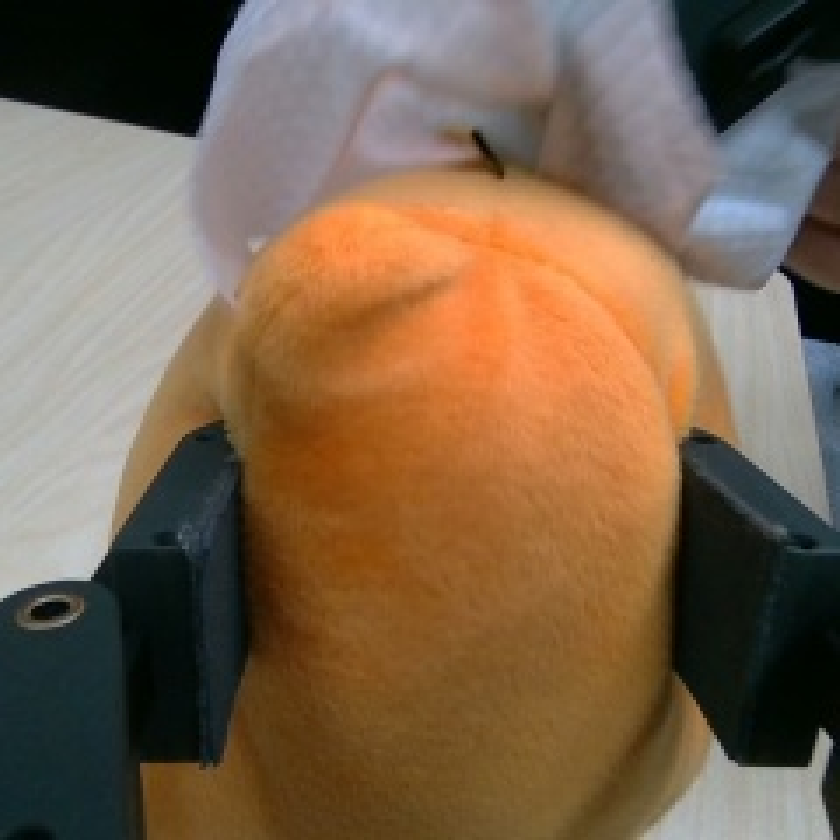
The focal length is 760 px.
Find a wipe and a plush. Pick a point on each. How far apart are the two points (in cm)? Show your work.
Wipe: pixel (365, 85), depth ≈ 10.5 cm
Plush: pixel (453, 369), depth ≈ 7.6 cm
Difference across the image ≈ 4.2 cm
Depth difference = 10.5 − 7.6 = 2.9 cm
Distance = √(difference across the image² + depth difference²) = √(4.2² + 2.9²) = 5.1 cm
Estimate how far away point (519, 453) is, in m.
0.08
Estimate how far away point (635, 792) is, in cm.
9.1
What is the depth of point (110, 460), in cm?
26.6
